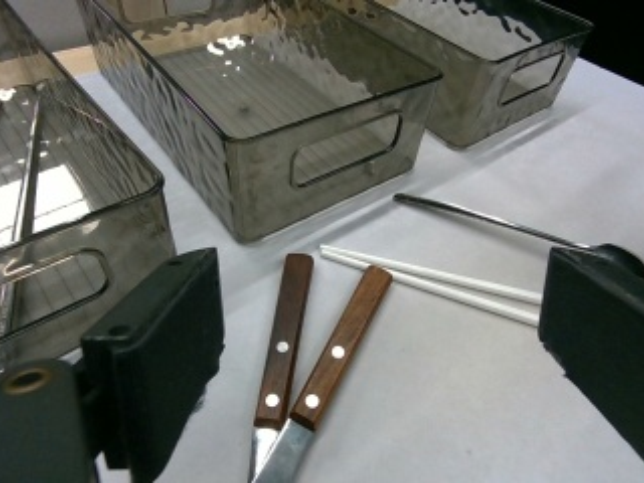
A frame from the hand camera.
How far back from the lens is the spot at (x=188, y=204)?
28.8 cm

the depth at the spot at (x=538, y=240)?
28.8 cm

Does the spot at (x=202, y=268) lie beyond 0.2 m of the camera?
no

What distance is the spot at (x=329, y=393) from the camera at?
19.8 cm

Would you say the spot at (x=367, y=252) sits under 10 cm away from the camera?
no

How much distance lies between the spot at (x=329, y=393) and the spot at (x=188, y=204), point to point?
15.7 cm

